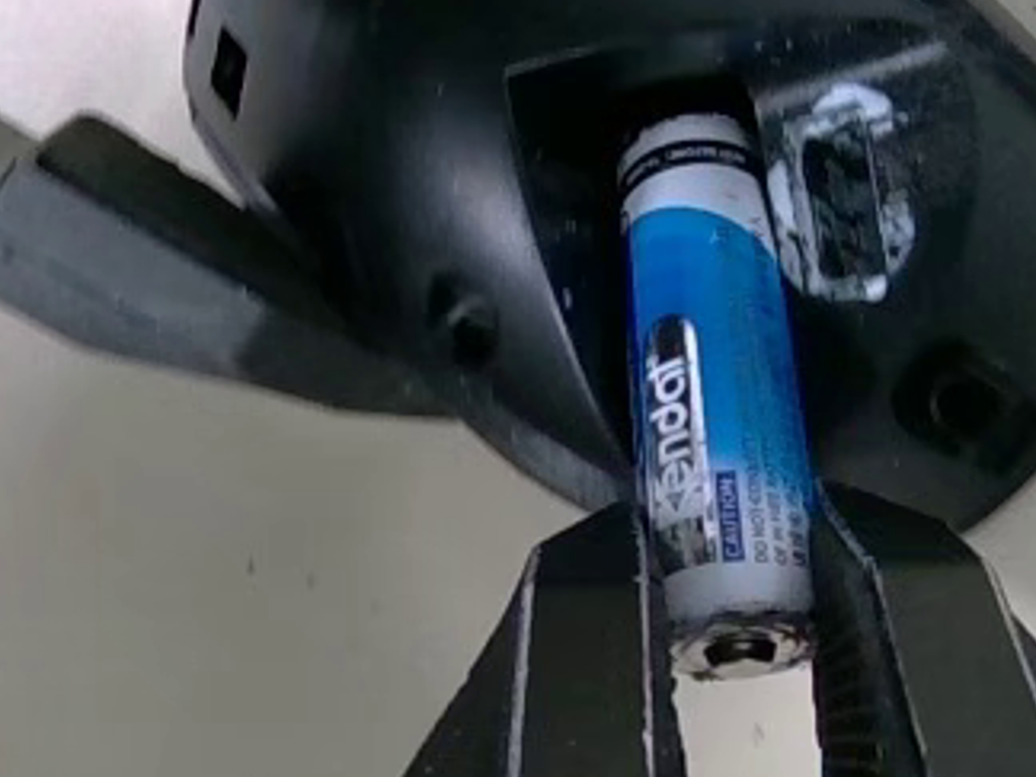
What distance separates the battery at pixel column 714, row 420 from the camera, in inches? Roughly 3.8 in from the viewpoint.
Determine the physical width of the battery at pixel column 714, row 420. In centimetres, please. Somewhere near 1.3 cm.
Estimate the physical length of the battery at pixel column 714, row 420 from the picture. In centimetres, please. 4.7 cm end to end.
